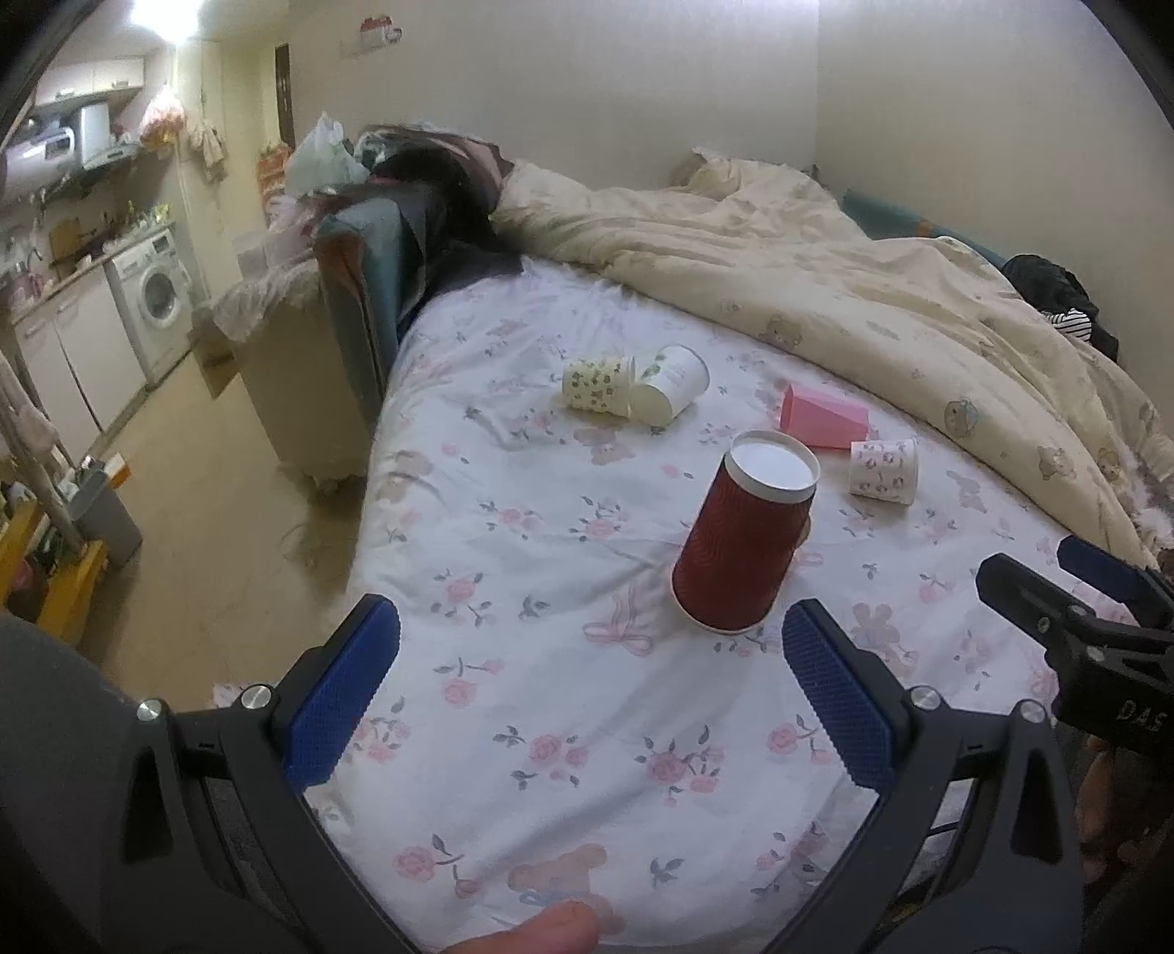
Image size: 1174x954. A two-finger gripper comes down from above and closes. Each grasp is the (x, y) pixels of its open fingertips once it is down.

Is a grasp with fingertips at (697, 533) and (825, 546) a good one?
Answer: No

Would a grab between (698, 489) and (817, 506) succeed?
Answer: Yes

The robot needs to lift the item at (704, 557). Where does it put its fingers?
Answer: [[696, 480], [820, 528]]

